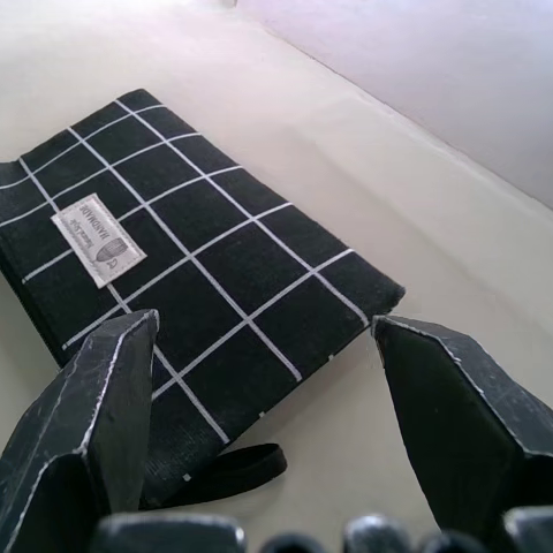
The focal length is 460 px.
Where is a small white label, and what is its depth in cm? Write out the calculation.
Pixel: (105, 248)
Edges: (76, 253), (118, 223)
Size in pixels = √((118 - 76)² + (253 - 223)²) = 52 px
Real size ≈ 2.4 cm
Distance = focal length · real size / size in pixels = 460 · 2.4 / 52 = 21.2 cm
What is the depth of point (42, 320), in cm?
19.7
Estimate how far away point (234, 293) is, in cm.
19.2
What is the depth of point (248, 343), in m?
0.18
